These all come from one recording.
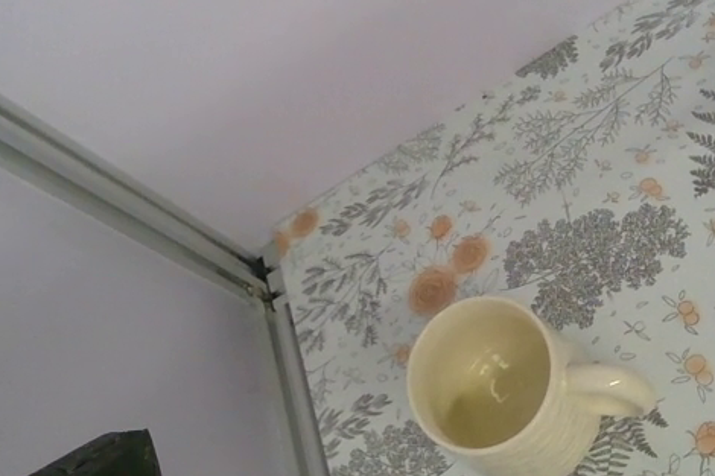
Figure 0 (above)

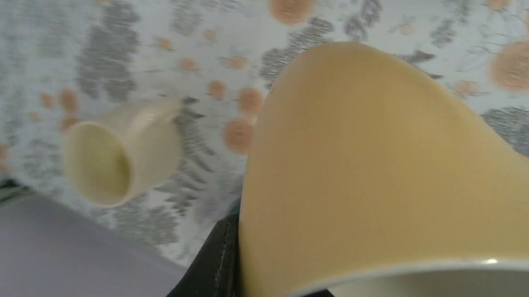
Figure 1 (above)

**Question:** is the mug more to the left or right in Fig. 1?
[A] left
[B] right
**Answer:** A

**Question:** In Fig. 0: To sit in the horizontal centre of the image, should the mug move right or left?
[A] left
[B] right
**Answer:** A

